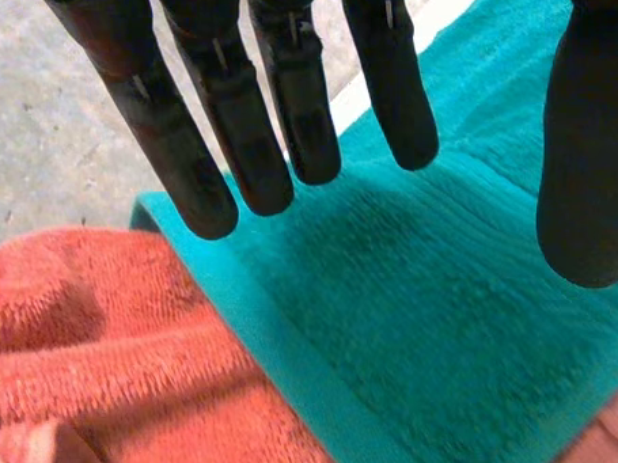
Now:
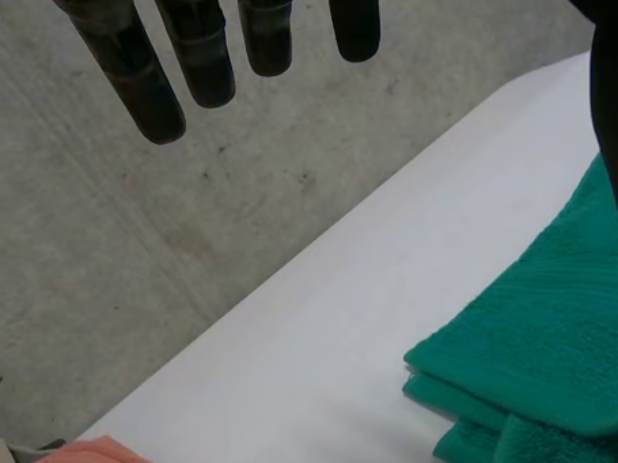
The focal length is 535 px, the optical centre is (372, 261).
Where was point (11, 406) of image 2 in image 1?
hidden
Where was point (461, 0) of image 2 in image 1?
out of view
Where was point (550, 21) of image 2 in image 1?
out of view
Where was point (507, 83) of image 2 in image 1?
out of view
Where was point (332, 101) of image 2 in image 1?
out of view
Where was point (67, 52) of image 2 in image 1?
out of view
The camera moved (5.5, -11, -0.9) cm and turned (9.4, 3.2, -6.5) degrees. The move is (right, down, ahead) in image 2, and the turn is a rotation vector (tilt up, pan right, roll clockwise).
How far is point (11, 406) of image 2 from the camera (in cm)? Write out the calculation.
Match in image 1: hidden, so can't triangulate
Depth: about 55.3 cm
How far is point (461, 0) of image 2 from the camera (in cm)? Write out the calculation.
Match in image 1: out of view, so can't triangulate
Depth: about 88.3 cm
